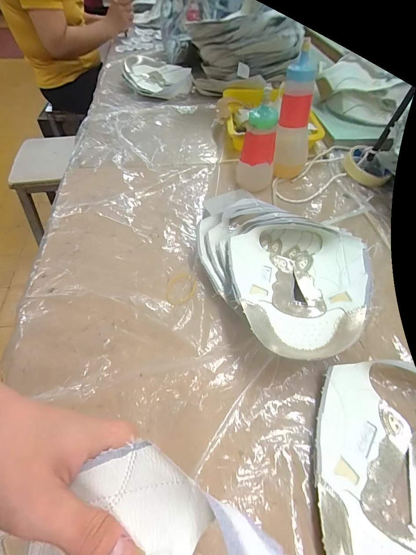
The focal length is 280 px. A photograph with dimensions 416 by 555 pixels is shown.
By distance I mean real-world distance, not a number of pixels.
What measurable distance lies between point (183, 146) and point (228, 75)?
0.217 metres

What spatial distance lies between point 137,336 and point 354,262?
0.285 meters

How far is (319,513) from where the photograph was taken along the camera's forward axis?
9.30 inches

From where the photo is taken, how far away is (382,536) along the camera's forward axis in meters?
0.234

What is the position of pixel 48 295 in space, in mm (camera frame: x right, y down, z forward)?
(-208, 24, 366)

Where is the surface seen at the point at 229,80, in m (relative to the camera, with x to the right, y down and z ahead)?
(0.049, -0.451, 0.642)

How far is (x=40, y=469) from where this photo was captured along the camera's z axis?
136 mm

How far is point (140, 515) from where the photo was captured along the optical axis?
5.80 inches

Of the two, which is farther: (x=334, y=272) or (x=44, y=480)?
(x=334, y=272)

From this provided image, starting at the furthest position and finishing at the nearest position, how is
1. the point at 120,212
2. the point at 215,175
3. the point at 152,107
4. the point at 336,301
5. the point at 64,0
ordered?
the point at 64,0, the point at 152,107, the point at 215,175, the point at 120,212, the point at 336,301

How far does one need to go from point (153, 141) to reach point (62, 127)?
83.2 centimetres

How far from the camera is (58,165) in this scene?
928 millimetres

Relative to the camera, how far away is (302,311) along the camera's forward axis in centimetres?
32.5

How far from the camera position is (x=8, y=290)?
1.208 m

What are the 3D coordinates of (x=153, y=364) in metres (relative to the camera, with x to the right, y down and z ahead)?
(-0.061, 0.098, 0.315)

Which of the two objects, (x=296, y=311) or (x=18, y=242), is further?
(x=18, y=242)

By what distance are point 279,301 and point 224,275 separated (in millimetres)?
80

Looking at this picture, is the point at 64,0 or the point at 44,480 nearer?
the point at 44,480

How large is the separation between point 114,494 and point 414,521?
0.860ft

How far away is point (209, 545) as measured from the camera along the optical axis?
231mm

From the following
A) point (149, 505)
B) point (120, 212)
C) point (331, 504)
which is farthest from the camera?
point (120, 212)

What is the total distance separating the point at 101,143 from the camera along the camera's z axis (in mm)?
583

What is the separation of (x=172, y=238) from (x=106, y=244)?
10.0 cm
